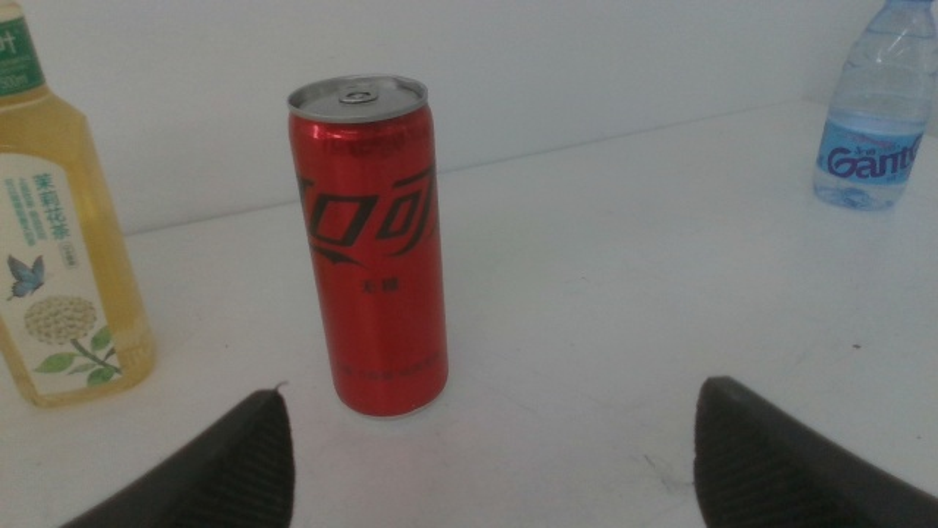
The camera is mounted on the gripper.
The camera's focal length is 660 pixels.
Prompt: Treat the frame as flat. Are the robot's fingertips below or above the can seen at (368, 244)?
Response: below

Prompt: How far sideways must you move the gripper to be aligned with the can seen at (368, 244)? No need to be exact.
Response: left 4 centimeters

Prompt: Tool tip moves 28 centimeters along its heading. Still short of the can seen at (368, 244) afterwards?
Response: no

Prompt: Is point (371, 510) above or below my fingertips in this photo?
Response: below

